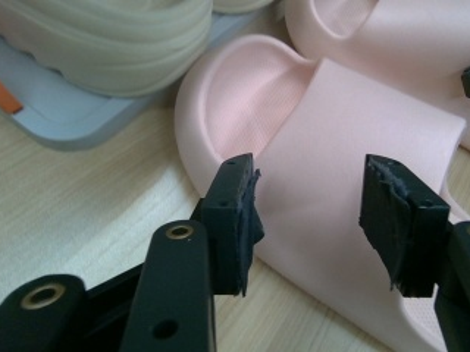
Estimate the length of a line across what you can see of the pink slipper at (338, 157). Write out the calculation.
Actual span ≈ 10.7 cm
Edge pixels: (285, 276), (373, 81)
Span in pixels = √((373 - 285)² + (276 - 81)²) = 214 px
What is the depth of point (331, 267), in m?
0.14
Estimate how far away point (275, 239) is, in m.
0.15
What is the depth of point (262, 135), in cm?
18.0
